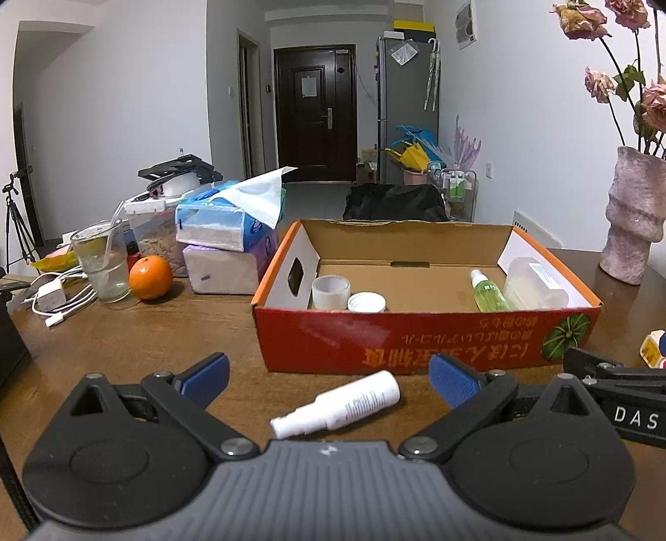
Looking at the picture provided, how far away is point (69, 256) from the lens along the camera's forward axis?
0.445 meters

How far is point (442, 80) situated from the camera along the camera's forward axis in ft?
7.718

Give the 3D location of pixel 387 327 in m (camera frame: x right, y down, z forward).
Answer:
(0.042, 0.044, 0.239)

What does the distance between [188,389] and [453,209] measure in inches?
84.05

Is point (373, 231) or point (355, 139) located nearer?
point (373, 231)

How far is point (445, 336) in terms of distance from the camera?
0.241 meters

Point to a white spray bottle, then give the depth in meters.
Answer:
[338, 405], 0.209 meters

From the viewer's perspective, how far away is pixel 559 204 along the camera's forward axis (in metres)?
0.975

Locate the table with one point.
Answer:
[122, 333]

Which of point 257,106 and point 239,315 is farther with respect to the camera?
point 257,106

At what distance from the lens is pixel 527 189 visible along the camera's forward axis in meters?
1.232

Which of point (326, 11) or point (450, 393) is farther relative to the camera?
point (326, 11)

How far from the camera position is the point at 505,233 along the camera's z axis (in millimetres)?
427

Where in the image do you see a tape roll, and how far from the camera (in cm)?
(330,291), 38.1 cm

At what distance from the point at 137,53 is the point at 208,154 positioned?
131.4cm

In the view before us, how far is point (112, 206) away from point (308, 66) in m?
3.235

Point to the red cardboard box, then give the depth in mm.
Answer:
(416, 338), 243 mm

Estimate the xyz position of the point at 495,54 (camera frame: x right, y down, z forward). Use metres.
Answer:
(0.920, -1.234, 1.295)

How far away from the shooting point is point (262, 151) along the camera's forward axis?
3.715 meters

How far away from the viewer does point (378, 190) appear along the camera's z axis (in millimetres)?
1483

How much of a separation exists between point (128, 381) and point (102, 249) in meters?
0.209
